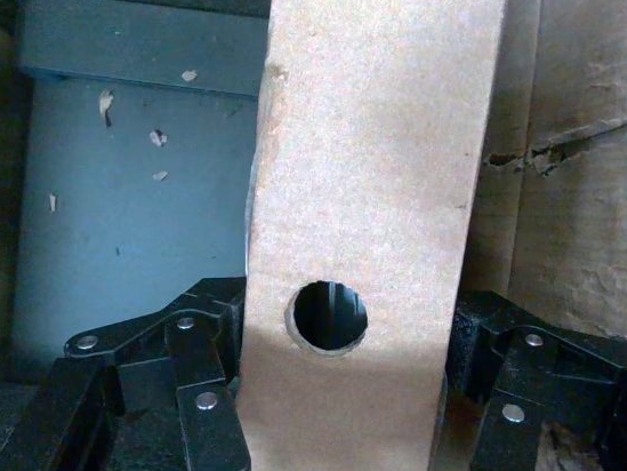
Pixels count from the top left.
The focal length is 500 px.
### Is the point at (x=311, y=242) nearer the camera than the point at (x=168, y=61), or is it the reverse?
point at (x=311, y=242)

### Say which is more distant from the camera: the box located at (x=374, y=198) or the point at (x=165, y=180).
point at (x=165, y=180)

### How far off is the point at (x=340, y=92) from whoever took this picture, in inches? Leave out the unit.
4.8

